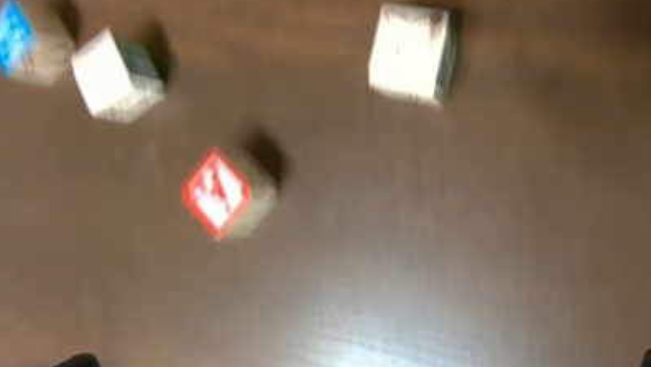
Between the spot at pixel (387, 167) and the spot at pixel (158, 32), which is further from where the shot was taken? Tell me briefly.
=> The spot at pixel (158, 32), by depth.
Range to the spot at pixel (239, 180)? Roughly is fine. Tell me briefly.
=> Close to 26 cm.
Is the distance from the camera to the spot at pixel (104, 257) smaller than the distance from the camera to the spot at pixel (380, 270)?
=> No
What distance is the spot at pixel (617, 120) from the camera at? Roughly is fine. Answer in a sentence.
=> The depth is 22 cm.
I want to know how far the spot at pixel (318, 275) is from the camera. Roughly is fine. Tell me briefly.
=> Close to 27 cm.
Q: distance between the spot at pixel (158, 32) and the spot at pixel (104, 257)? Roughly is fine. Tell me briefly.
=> Estimated: 14 cm.
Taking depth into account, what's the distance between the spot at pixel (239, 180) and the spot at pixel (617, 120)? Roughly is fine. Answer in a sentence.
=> My estimate is 17 cm.
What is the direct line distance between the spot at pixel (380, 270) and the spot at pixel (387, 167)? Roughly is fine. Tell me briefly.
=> Approximately 5 cm.
